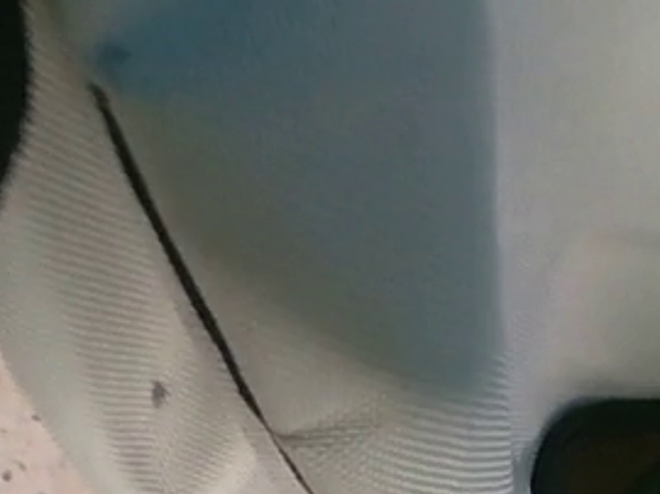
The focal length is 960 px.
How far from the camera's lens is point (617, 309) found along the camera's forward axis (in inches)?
7.23

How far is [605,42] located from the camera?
0.149 metres

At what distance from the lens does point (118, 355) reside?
0.124 metres

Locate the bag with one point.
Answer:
[512,91]

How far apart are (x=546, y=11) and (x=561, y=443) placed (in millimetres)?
95

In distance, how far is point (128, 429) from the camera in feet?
0.428

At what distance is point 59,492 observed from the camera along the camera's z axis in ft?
0.514

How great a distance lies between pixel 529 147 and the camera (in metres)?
0.155

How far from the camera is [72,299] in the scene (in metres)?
0.119

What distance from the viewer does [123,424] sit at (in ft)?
0.426

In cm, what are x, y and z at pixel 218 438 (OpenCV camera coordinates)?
(-1.6, 2.7, 13.3)

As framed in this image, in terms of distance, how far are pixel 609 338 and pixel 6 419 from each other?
0.375 ft

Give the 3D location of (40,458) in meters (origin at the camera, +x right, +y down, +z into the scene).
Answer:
(-0.047, 0.034, 0.151)
